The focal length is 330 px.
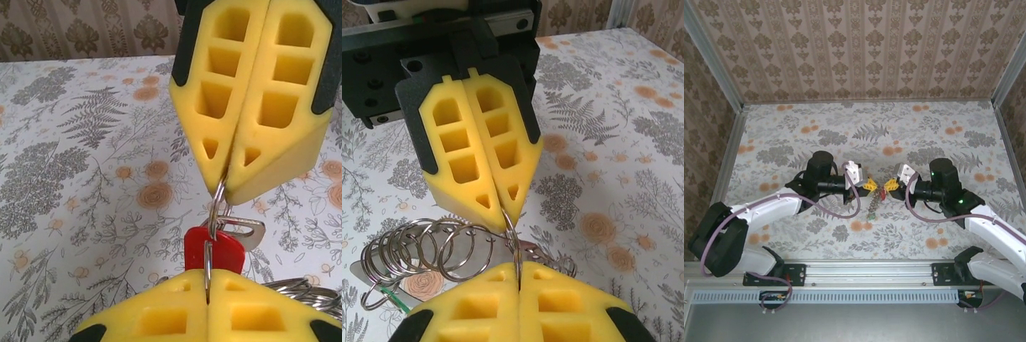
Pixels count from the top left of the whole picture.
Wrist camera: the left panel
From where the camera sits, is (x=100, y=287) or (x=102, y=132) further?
(x=102, y=132)

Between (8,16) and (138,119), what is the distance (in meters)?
0.406

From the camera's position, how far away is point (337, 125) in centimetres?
40.6

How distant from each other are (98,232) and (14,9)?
1.768 feet

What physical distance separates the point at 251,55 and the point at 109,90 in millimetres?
474

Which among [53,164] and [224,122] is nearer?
[224,122]

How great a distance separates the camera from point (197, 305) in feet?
0.231

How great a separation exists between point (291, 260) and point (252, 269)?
0.036m

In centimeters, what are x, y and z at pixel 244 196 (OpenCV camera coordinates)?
(2.3, 0.8, 10.2)

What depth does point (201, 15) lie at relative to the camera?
10.1 cm

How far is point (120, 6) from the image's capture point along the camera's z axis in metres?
0.614

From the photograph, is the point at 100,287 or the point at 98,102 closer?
the point at 100,287

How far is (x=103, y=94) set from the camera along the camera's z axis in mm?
535

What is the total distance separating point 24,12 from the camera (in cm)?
65.4

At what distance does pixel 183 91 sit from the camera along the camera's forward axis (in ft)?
0.333

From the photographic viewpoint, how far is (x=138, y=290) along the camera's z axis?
0.285 meters

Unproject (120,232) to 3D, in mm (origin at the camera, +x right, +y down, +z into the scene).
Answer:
(-49, 61, 332)
